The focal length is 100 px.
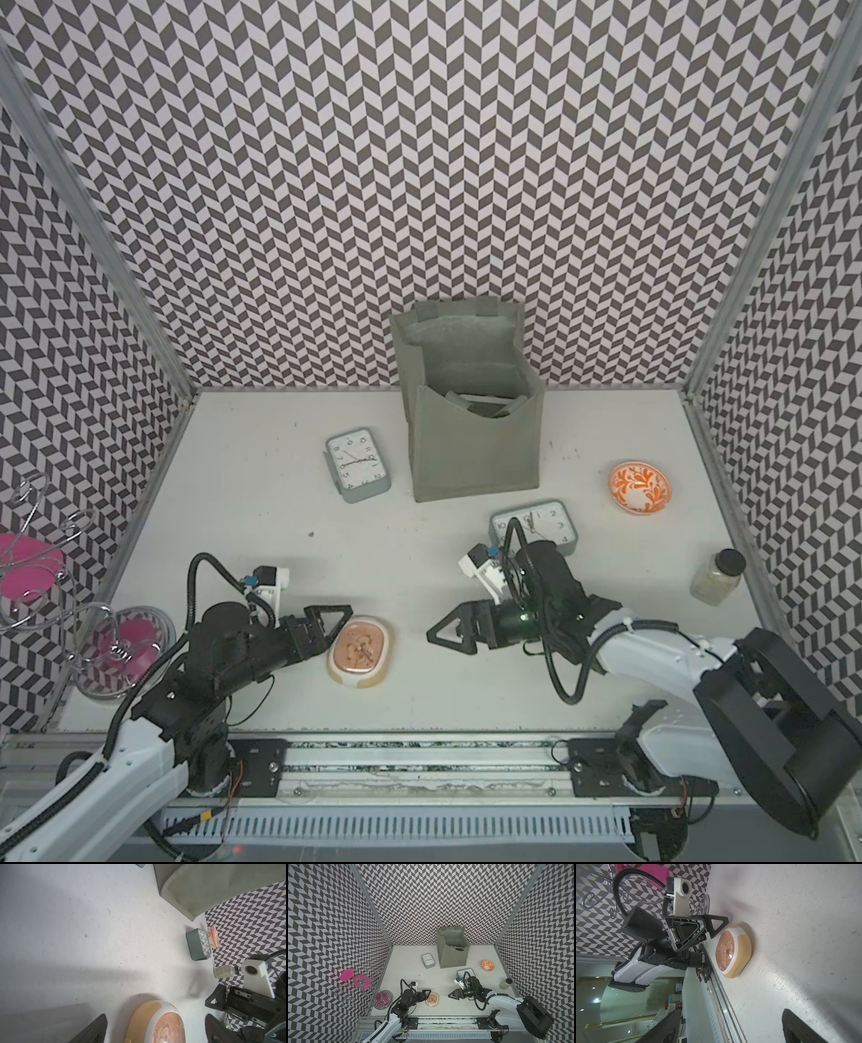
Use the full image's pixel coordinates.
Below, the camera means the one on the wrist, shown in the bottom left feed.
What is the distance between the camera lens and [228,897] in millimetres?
274

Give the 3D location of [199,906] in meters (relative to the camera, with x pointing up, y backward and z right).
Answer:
(0.155, -0.337, 0.180)

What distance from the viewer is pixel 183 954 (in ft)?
1.11

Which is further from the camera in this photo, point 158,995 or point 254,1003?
point 254,1003

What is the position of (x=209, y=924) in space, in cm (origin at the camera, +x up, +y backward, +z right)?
(21.3, -73.9, 46.9)

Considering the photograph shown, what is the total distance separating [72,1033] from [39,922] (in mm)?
97

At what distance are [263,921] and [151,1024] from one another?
82.2cm

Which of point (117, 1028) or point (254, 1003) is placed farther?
point (254, 1003)

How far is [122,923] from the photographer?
0.527ft

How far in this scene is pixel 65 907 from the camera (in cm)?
10.5

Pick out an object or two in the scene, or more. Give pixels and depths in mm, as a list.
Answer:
- clock [162, 1025]: 124 mm

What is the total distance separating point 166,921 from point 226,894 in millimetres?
169

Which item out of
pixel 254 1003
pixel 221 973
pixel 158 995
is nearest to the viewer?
pixel 158 995

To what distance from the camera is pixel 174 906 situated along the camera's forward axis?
360 millimetres

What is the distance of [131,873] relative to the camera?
0.677ft

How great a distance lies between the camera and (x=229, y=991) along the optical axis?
0.27 meters

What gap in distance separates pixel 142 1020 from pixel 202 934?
13.08 inches

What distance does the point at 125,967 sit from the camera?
0.488 ft
